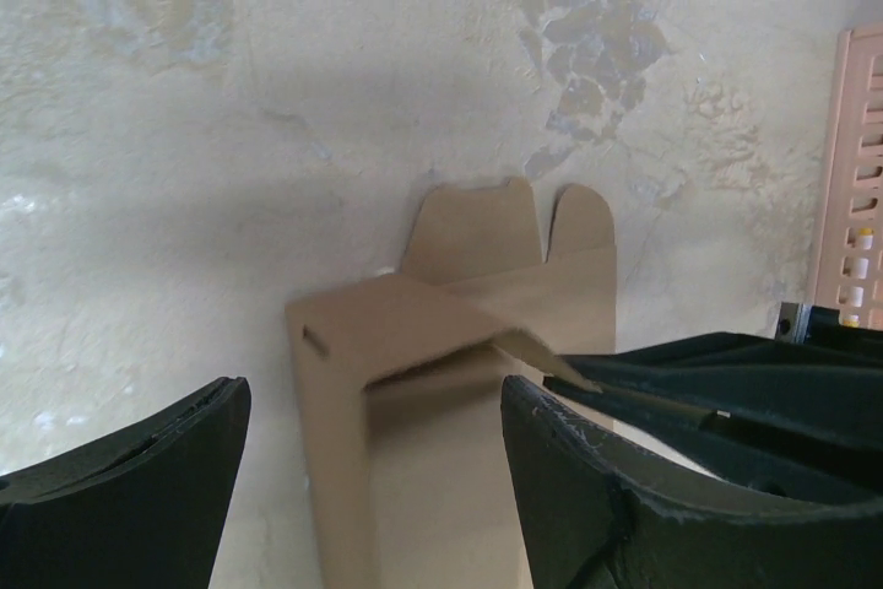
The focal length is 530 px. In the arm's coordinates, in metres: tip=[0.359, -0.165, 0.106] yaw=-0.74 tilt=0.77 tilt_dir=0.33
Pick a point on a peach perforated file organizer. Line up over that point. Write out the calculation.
Peach perforated file organizer: at (860, 281)
Where the gripper would land: (306, 334)
Offset right in the picture ≈ 0.391 m
Offset up in the picture ≈ 0.001 m
Picture right, in the arm's axes = (cos(yaw), sin(yaw)) = (cos(-0.74), sin(-0.74)) = (0.738, -0.674)
Picture up, in the arm's axes = (-sin(yaw), cos(yaw)) = (0.674, 0.738)
Move = offset right × picture right + offset up × picture up = 0.391 × (0.738, -0.674) + 0.001 × (0.674, 0.738) = (0.289, -0.263) m
Target = tip + move = (0.359, -0.165) + (0.289, -0.263) = (0.648, -0.428) m
Length of the move = √(0.289² + (-0.263)²) = 0.391 m
Lined up before moving (within 0.02 m)? 0.391 ≥ 0.02, so no
